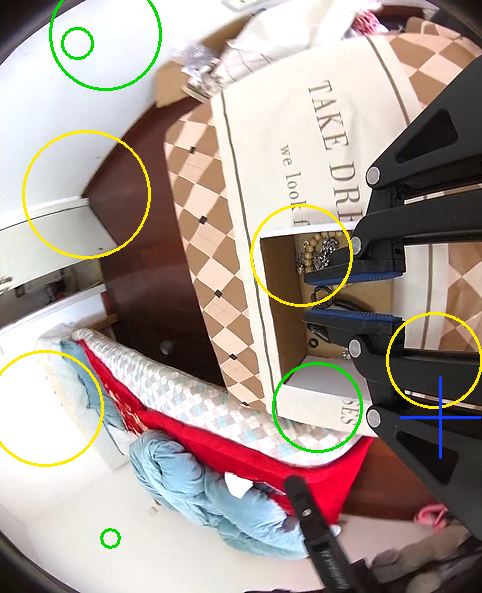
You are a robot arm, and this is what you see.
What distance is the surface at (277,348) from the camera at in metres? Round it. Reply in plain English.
I'd estimate 0.25 meters.
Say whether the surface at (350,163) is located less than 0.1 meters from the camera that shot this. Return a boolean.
False
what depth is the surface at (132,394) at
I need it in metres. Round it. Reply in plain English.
The surface at (132,394) sits about 0.83 meters away.
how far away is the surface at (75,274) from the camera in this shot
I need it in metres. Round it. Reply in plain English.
Somewhere near 2.63 meters.
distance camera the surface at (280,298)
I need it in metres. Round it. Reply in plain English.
Depth: 0.25 meters.
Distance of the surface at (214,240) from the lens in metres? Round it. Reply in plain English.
Estimated at 0.34 meters.
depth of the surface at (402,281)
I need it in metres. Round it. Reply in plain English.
It's 0.21 meters away.
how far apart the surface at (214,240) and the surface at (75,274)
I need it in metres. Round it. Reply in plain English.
Roughly 3.45 meters.
